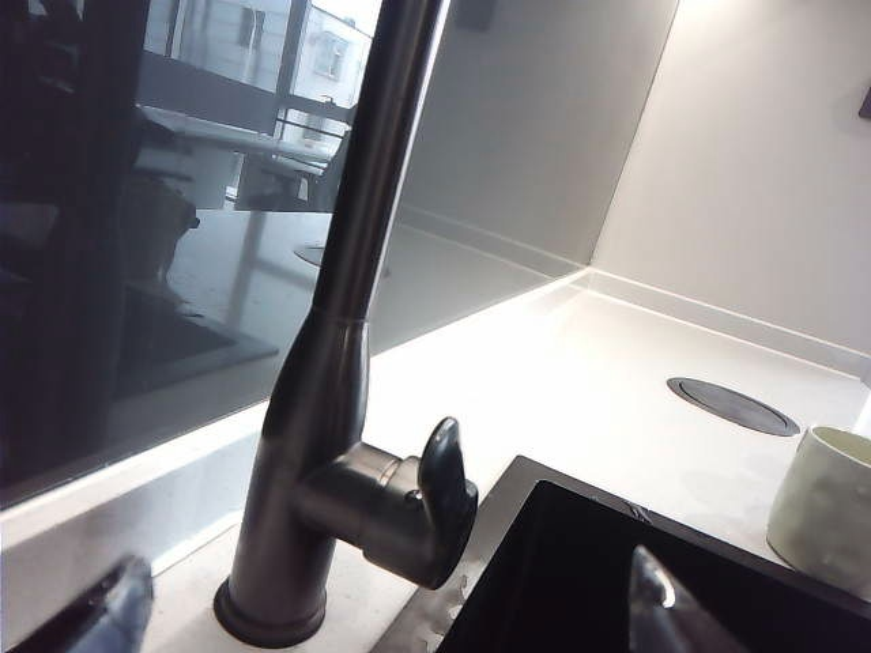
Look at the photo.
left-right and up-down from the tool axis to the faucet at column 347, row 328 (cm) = left: 3 and down: 4
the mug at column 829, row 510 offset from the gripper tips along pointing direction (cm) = 25
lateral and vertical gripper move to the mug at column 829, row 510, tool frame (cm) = right: 27 and down: 24
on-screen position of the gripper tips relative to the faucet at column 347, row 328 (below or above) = below
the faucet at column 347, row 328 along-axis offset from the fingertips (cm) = 14
